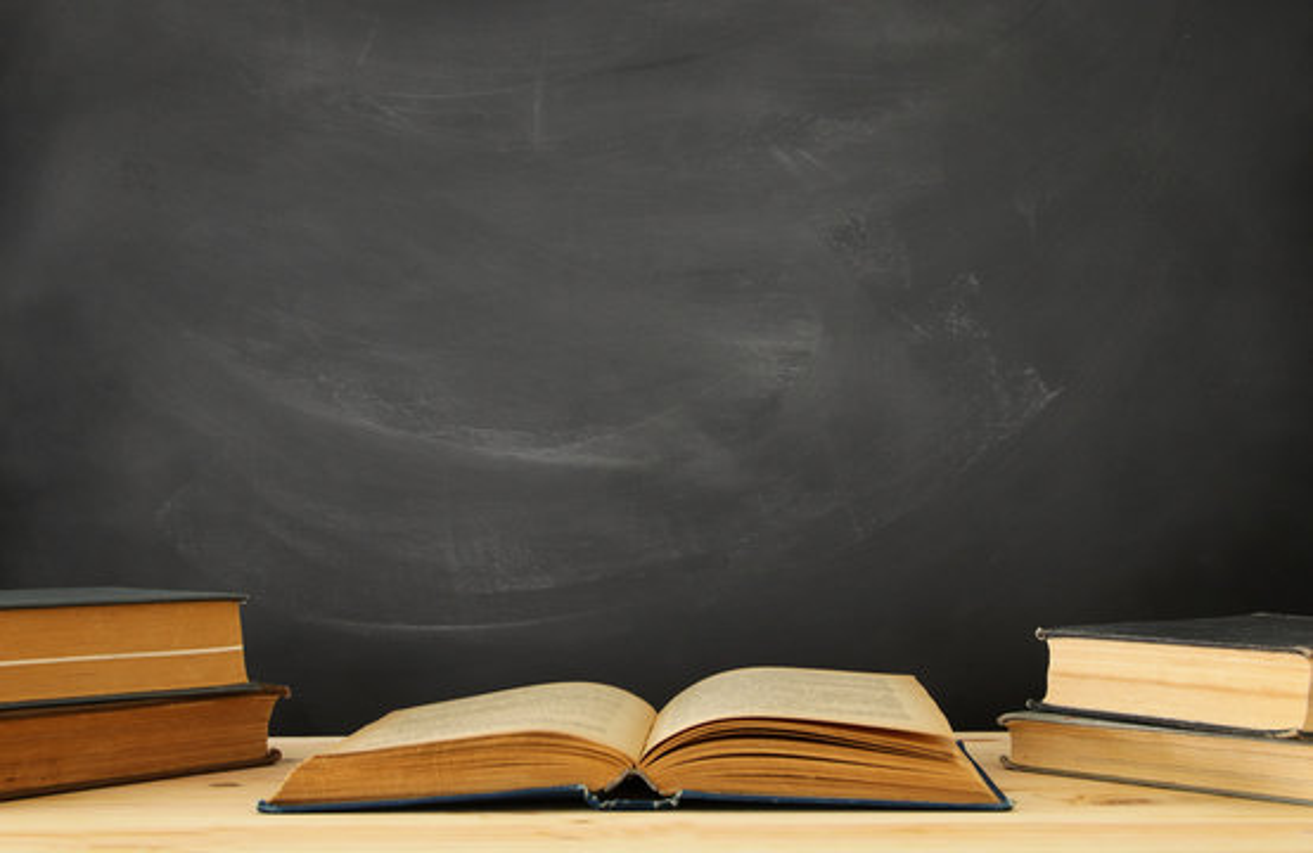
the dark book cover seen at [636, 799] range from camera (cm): 84.1
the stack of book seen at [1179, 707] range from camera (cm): 87.5
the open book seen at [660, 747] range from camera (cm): 83.3
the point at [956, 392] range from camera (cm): 110.4
